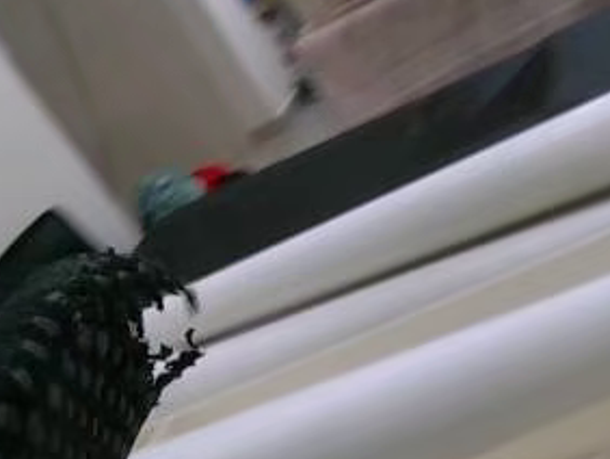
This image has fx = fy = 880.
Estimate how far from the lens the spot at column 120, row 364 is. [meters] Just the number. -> 0.09
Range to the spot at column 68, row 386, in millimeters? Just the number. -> 76
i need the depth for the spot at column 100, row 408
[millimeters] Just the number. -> 81
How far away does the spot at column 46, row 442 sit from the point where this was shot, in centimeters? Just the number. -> 7
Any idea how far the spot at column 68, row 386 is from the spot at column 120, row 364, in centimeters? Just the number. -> 1
